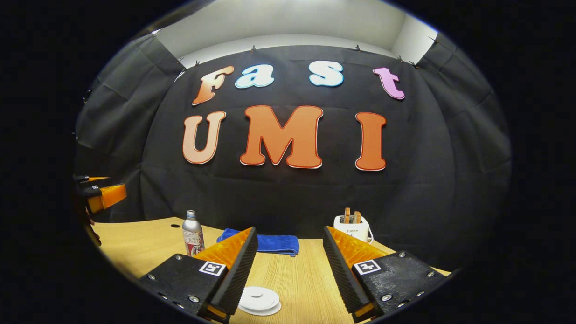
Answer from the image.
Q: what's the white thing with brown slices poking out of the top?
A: It's a toaster with what looks like bread in it.
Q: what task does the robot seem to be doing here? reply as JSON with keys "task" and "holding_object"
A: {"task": "unclear, gripper is just facing a tabletop with several objects", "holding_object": false}
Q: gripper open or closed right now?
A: Open
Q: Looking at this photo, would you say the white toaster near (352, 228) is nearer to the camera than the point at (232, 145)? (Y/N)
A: Y
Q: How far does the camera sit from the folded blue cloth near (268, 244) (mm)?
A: About 527 mm.
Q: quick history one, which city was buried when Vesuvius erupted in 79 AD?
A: Pompeii was buried by the eruption, along with nearby towns like Herculaneum.
